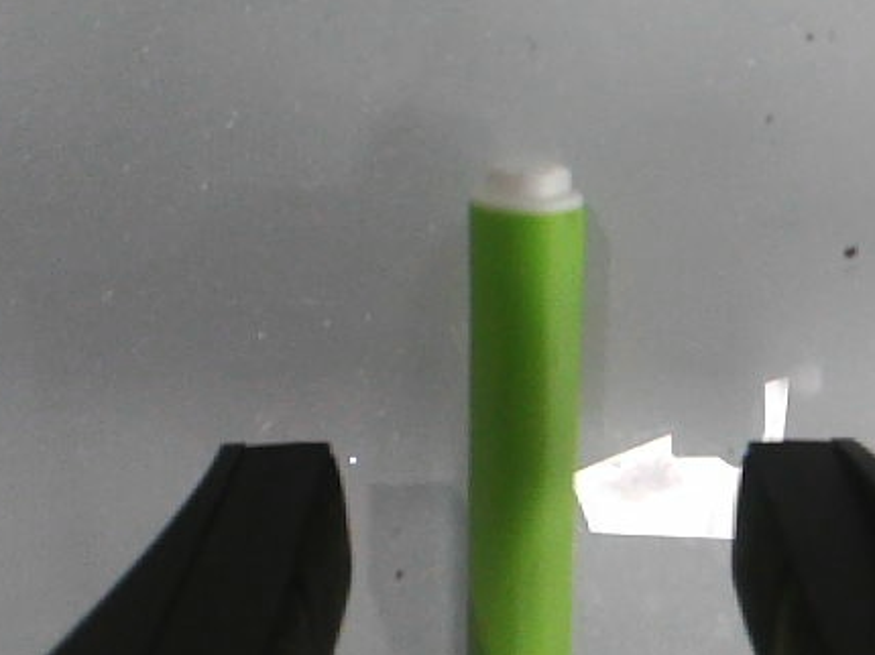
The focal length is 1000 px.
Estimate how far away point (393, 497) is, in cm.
15.2
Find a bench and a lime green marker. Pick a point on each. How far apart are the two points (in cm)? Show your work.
Bench: pixel (119, 92), depth ≈ 14.2 cm
Lime green marker: pixel (530, 477), depth ≈ 14.5 cm
Offset in the image plane ≈ 8.0 cm
Depth offset = 14.5 - 14.2 = 0.3 cm
Distance = √(offset in the image plane² + depth offset²) = √(8.0² + 0.3²) = 8.0 cm
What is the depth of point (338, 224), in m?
0.145
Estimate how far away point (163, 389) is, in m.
0.149
